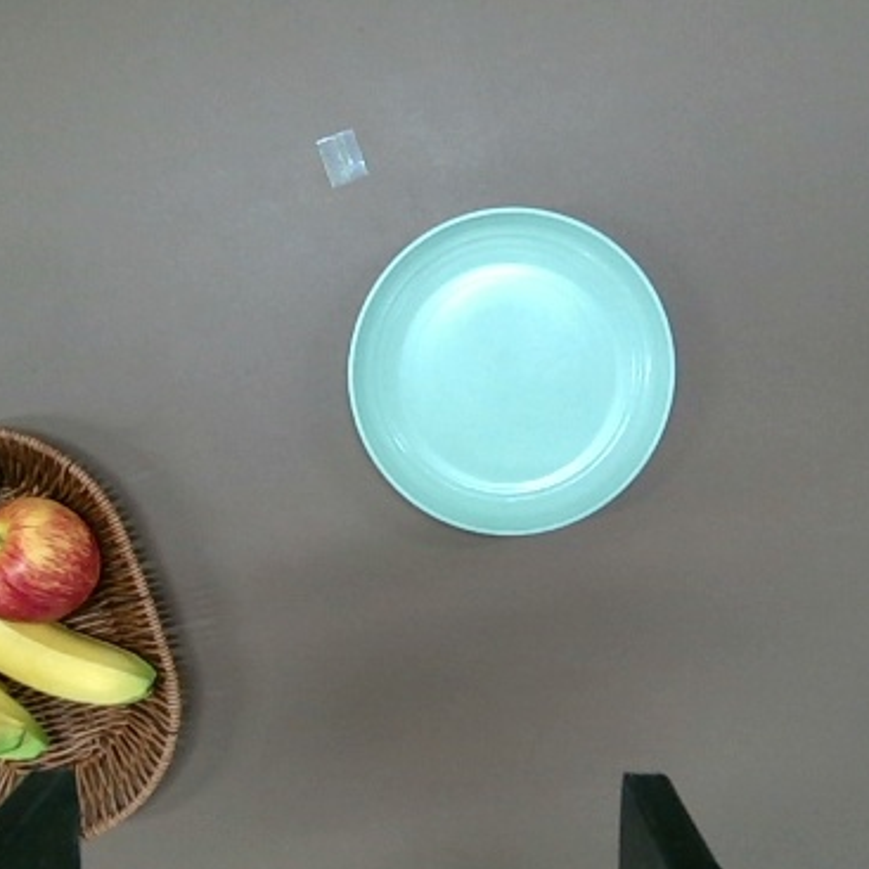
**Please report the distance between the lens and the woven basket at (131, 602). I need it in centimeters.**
57.4 cm.

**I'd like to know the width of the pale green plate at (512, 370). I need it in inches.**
It measures about 7.8 in.

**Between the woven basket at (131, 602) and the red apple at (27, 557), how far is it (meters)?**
My estimate is 0.075 m.

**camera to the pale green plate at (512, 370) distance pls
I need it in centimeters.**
The pale green plate at (512, 370) sits about 57.4 cm away.

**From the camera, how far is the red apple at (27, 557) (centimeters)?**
Its depth is about 52.5 cm.

